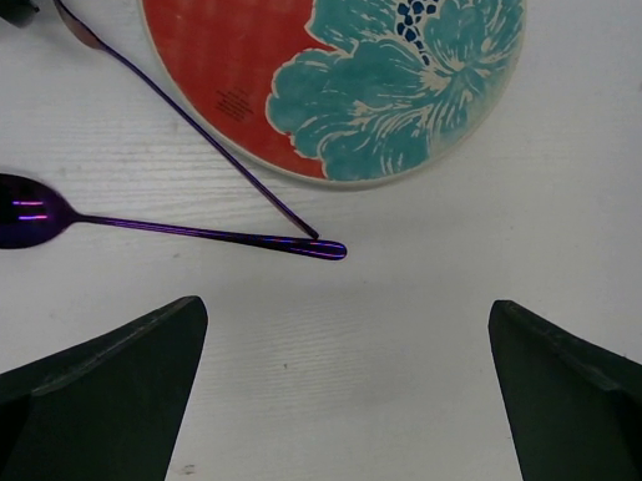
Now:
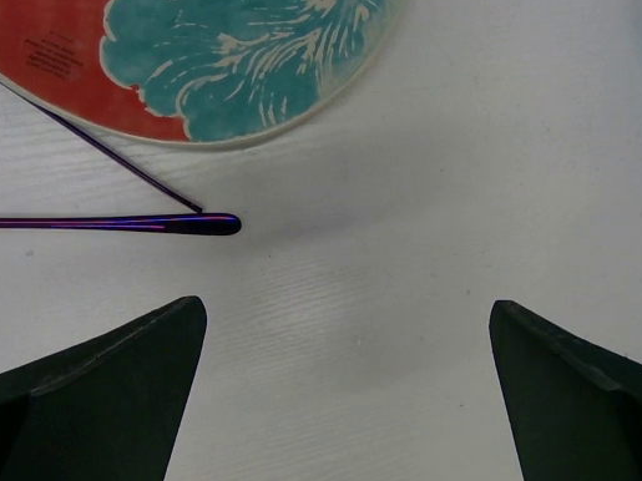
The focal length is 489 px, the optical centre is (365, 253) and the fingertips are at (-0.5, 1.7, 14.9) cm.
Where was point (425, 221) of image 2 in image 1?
[493, 268]
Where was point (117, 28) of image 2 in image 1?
[281, 88]
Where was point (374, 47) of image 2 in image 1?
[475, 123]
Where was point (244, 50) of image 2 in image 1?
[372, 114]
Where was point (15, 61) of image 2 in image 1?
[208, 105]
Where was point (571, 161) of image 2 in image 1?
[618, 232]
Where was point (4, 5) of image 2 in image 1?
[207, 65]
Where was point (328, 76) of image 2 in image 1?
[436, 141]
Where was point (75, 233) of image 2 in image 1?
[214, 243]
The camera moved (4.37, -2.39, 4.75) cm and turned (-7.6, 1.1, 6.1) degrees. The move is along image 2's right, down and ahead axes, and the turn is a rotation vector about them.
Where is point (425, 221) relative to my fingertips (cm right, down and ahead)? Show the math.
In image 1: (493, 268)
Lens distortion: small
Without the rotation = (493, 268) rotated by (7.6, -1.1, -6.1) degrees = (481, 190)
Parallax in x = 481 - 425 = 56 px
Pixels from centre = 481 - 365 = 116 px
Depth = (focal length × move right - pixels from centre × move ahead) / parallax = (489 × 4.37 - 116 × 4.75) / 56 = (2136.93 - 551) / 56 = 1585.93 / 56 = 28.3 cm
Right of the camera = (x - centre x) × depth / focal length = (425 - 365) × 28.3 / 489 = 3.5 cm
Down from the camera = (y - centre y) × depth / focal length = (221 - 253) × 28.3 / 489 = -1.9 cm
Offset = (right, down, depth) - fingertips = (3.5, -1.9, 28.3) - (-0.5, 1.7, 14.9) = (4.0, -3.6, 13.4) cm
Would closing now pinch that exact spot? no
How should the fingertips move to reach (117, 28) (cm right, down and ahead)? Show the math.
In image 1: (281, 88)
Lens distortion: small
Without the rotation = (281, 88) rotated by (7.6, -1.1, -6.1) degrees = (245, 22)
Parallax in x = 245 - 117 = 128 px
Pixels from centre = 245 - 365 = -120 px
Depth = (focal length × move right - pixels from centre × move ahead) / parallax = (489 × 4.37 - (-120) × 4.75) / 128 = (2136.93 - (-570)) / 128 = 2706.93 / 128 = 21.1 cm
Right of the camera ≈ -10.8 cm
Down from the camera ≈ -9.9 cm
Offset = (right, down, depth) - fingertips = (-10.8, -9.9, 21.1) - (-0.5, 1.7, 14.9) = (-10.3, -11.6, 6.2) cm
Would closing now pinch that exact spot? no
